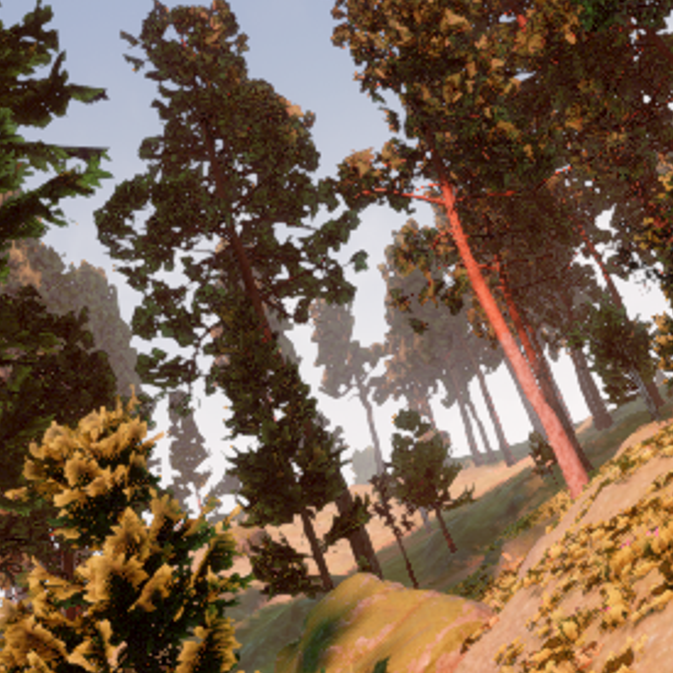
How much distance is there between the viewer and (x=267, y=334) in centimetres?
4012

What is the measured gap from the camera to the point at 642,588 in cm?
989

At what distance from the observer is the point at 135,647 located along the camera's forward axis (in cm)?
1285

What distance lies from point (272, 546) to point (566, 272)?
43.5 m

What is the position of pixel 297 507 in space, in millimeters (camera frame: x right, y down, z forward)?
(-1086, 6524, 33177)

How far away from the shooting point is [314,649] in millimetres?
21066

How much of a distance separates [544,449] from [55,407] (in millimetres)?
27767

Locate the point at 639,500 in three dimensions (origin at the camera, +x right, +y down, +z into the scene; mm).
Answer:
(5824, 3090, 14494)

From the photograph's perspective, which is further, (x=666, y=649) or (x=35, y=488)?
(x=35, y=488)

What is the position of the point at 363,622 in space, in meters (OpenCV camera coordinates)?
(0.95, 6.85, 20.55)

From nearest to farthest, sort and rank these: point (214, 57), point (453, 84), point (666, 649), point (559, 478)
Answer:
point (666, 649), point (453, 84), point (214, 57), point (559, 478)

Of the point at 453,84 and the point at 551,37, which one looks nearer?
the point at 453,84

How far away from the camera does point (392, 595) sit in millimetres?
20982

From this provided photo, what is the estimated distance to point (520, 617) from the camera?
49.0 ft

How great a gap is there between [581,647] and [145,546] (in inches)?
239

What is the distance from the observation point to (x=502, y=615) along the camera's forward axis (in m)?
15.9

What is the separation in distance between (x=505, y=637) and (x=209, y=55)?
125 feet

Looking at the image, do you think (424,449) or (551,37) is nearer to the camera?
(551,37)

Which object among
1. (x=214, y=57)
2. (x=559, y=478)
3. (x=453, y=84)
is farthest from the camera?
(x=559, y=478)

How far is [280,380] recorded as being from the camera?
3496 centimetres

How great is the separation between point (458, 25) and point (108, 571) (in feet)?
96.3

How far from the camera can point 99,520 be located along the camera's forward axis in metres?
14.0

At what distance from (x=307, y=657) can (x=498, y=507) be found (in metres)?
33.8
